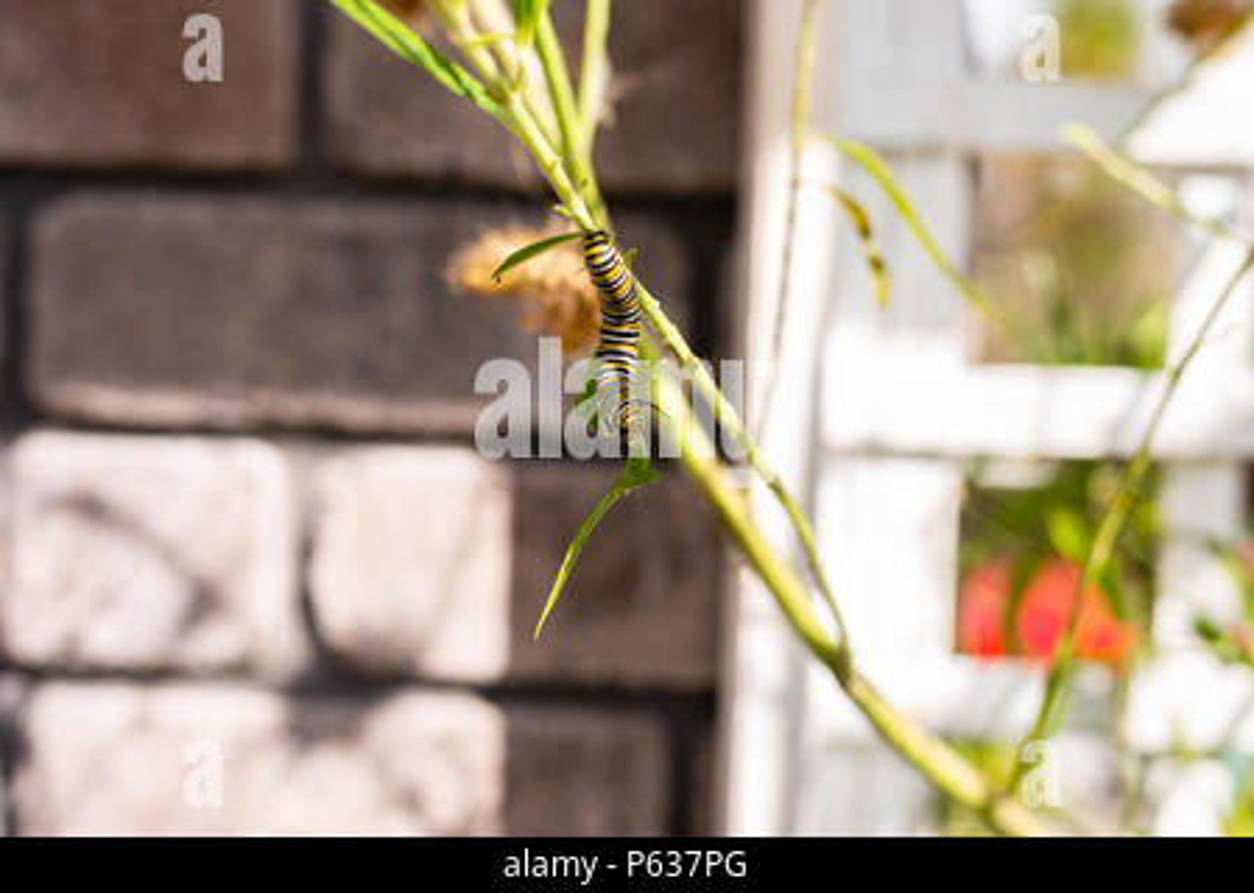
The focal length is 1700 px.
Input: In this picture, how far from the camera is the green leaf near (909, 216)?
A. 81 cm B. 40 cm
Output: B
